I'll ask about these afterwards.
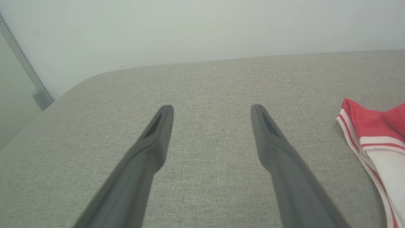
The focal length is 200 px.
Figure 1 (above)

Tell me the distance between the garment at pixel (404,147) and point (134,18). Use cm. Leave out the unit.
65.4
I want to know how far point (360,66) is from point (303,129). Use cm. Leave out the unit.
22.5
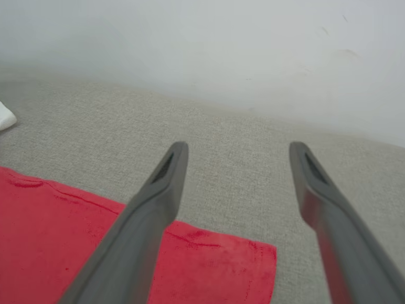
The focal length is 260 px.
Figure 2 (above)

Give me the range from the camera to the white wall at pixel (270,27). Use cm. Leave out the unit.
40.9
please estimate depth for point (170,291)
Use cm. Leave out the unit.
18.1
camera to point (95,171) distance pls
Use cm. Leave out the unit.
25.6
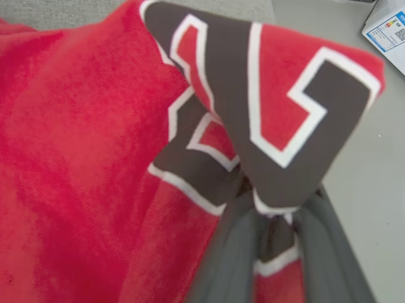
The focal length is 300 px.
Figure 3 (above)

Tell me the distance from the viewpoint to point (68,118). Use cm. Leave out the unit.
15.7
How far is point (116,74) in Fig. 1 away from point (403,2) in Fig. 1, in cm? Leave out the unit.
80.9
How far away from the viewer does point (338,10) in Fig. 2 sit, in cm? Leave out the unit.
35.9
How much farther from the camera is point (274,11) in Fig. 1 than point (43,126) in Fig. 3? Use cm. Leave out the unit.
36.0
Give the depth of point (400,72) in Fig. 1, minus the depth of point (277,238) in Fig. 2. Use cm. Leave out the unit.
8.3
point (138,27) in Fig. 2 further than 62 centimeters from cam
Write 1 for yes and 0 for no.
0
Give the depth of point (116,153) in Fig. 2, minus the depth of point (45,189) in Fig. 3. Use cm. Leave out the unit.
10.6
